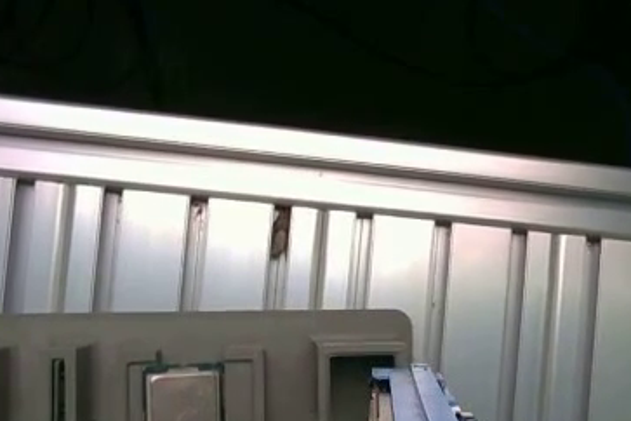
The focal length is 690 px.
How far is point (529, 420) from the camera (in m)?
0.348
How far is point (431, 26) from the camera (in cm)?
118.0
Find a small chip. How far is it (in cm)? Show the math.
Location: (181, 395)
Edges: (146, 407), (219, 407)
Size in the image = 219 - 146 = 73 px
Physical size ≈ 3.2 cm
Distance from the camera = focal length * physical size / size in the image = 690 * 3.2 / 73 = 30.2 cm
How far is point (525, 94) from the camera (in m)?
1.201
